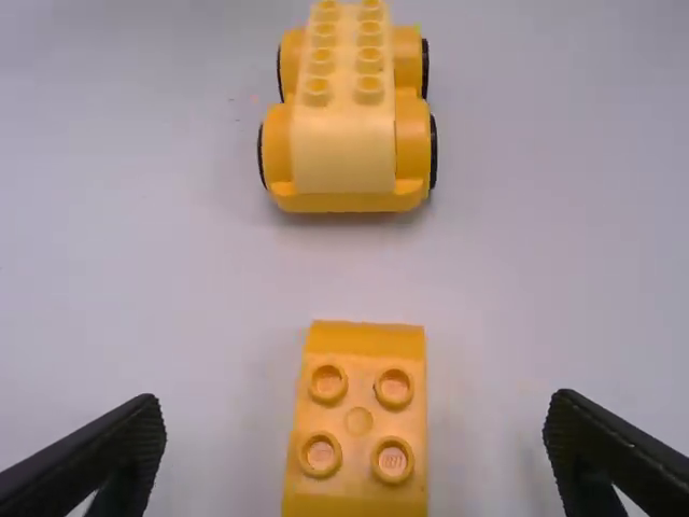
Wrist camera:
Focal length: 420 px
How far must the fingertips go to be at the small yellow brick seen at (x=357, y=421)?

0.004 metres

